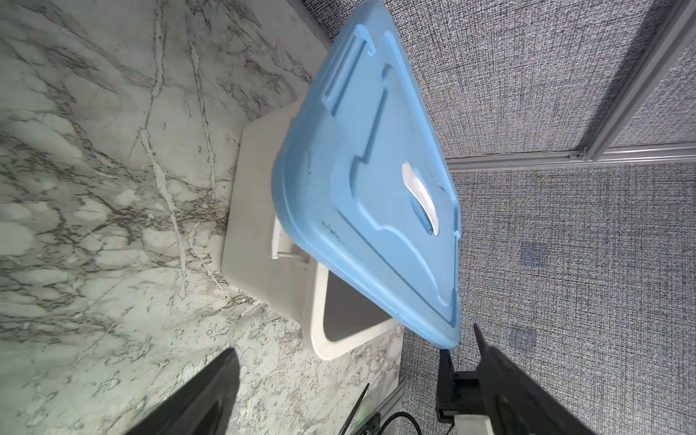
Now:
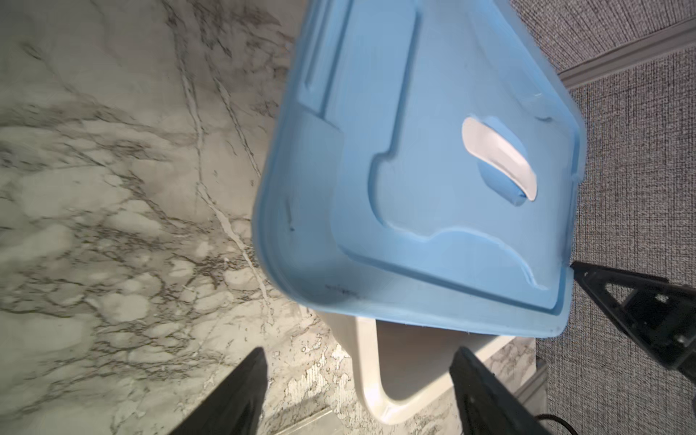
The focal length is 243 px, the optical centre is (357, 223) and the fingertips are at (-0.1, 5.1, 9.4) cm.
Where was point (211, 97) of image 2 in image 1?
[181, 54]
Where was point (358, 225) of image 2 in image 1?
[343, 194]
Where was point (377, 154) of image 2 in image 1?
[356, 156]
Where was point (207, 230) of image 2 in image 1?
[138, 179]
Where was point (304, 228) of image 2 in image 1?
[316, 177]
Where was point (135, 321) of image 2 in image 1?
[5, 257]
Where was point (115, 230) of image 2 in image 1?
[17, 139]
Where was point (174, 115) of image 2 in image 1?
[136, 52]
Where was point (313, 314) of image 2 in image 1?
[228, 297]
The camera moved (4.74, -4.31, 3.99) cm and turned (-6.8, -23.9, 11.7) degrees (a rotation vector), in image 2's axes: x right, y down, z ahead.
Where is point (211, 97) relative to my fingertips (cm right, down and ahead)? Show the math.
In image 1: (181, 54)
Lens distortion: small
Corrected for the turn = (181, 54) rotated by (6.8, 23.9, -11.7) degrees = (271, 74)
Parallax in x = 271 - 211 = 60 px
Pixels from centre = 271 - 357 = -86 px
Depth = (focal length * move right - pixels from centre * move ahead) / parallax = (243 * 4.74 - (-86) * 3.99) / 60 = (1151.82 - (-343.14)) / 60 = 1494.96 / 60 = 24.9 cm
Right of the camera ≈ -15.1 cm
Down from the camera ≈ -12.1 cm
Offset = (right, down, depth) - fingertips = (-15.1, -12.1, 24.9) - (-0.1, 5.1, 9.4) = (-15.0, -17.2, 15.5) cm
Would the fingertips close on that exact spot? no
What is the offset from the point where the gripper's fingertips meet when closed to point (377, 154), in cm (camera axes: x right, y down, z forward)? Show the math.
In image 1: (356, 156)
Lens distortion: small
Corrected for the turn = (356, 156) rotated by (6.8, 23.9, -11.7) degrees = (446, 107)
Parallax in x = 446 - 377 = 69 px
Pixels from centre = 446 - 357 = 89 px
Depth = (focal length * move right - pixels from centre * move ahead) / parallax = (243 * 4.74 - 89 * 3.99) / 69 = (1151.82 - 355.11) / 69 = 796.71 / 69 = 11.5 cm
Right of the camera ≈ 0.9 cm
Down from the camera ≈ -3.1 cm
Offset = (right, down, depth) - fingertips = (0.9, -3.1, 11.5) - (-0.1, 5.1, 9.4) = (1.0, -8.2, 2.1) cm
Would the fingertips close on that exact spot? no
